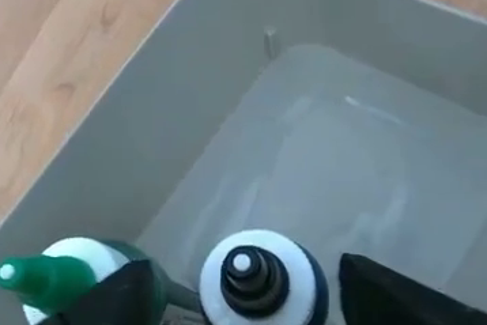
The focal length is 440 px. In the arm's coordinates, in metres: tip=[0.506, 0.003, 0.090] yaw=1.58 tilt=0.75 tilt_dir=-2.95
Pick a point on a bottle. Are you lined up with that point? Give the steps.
Bottle: pixel (260, 291)
Spot straight below the gripper: (242, 267)
Error right in the image ≈ 0.004 m
Error up in the image ≈ -0.007 m
Image right, in the arm's axes = (cos(yaw), sin(yaw)) = (cos(1.58), sin(1.58)) = (-0.009, 1.000)
Image up, in the arm's axes = (-sin(yaw), cos(yaw)) = (-1.000, -0.009)
Move = error right × image right + error up × image up = 0.004 × (-0.009, 1.000) + (-0.007) × (-1.000, -0.009) = (0.007, 0.004) m
Goal = tip + move = (0.506, 0.003) + (0.007, 0.004) = (0.513, 0.007) m
Length of the move = √(0.007² + 0.004²) = 0.008 m
Lined up (within 0.02 m)? 0.008 < 0.02, so yes
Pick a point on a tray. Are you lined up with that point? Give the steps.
Tray: pixel (170, 104)
Spot straight below the gripper: (242, 267)
Error right in the image ≈ -0.031 m
Error up in the image ≈ 0.077 m
Image right, in the arm's axes = (cos(yaw), sin(yaw)) = (cos(1.58), sin(1.58)) = (-0.009, 1.000)
Image up, in the arm's axes = (-sin(yaw), cos(yaw)) = (-1.000, -0.009)
Move = error right × image right + error up × image up = -0.031 × (-0.009, 1.000) + 0.077 × (-1.000, -0.009) = (-0.077, -0.032) m
Goal = tip + move = (0.506, 0.003) + (-0.077, -0.032) = (0.429, -0.029) m
Length of the move = √((-0.077)² + (-0.032)²) = 0.083 m
Lined up (within 0.02 m)? 0.083 ≥ 0.02, so no
